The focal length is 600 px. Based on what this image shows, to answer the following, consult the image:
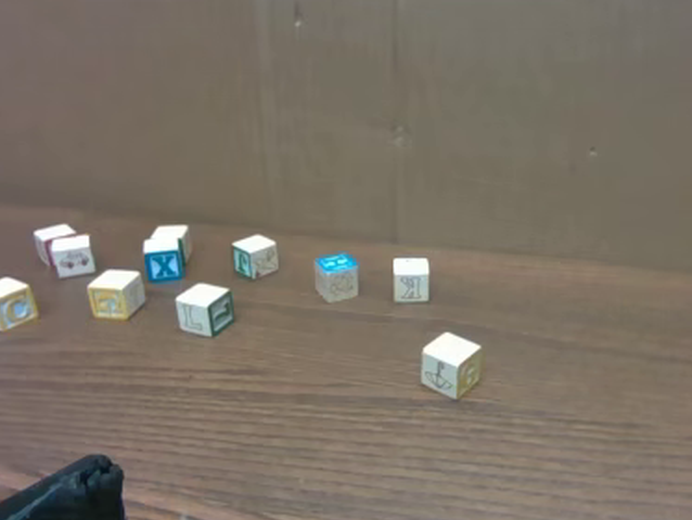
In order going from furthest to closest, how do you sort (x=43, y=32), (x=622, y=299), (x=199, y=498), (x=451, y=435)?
(x=43, y=32) → (x=622, y=299) → (x=451, y=435) → (x=199, y=498)

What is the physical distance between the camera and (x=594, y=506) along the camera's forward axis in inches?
12.18

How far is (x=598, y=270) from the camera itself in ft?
1.87

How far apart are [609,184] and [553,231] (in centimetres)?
7.1

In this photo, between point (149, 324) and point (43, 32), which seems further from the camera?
point (43, 32)

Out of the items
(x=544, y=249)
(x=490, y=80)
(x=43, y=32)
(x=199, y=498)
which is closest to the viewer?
(x=199, y=498)

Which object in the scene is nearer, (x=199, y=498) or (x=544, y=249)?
(x=199, y=498)

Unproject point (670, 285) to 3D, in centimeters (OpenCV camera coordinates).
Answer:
(30.9, 2.4, 53.4)

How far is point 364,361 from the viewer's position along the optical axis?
1.481ft

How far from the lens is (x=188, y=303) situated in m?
0.49

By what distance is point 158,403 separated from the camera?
0.42 m

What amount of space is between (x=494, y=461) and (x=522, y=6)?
0.39m

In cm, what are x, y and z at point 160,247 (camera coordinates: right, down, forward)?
(-16.5, -1.1, 57.9)

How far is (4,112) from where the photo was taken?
30.76 inches

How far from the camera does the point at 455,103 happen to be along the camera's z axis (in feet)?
1.87

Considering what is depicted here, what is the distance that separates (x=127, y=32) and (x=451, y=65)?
35.0 cm

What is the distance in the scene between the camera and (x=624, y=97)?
0.51m

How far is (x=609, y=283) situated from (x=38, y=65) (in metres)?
0.67

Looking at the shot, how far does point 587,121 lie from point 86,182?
23.18 inches

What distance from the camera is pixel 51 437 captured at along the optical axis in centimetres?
39.6

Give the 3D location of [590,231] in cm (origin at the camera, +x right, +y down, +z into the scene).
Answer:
(24.3, -2.9, 56.8)

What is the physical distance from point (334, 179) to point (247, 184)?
0.348 feet

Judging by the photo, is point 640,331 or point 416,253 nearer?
point 640,331
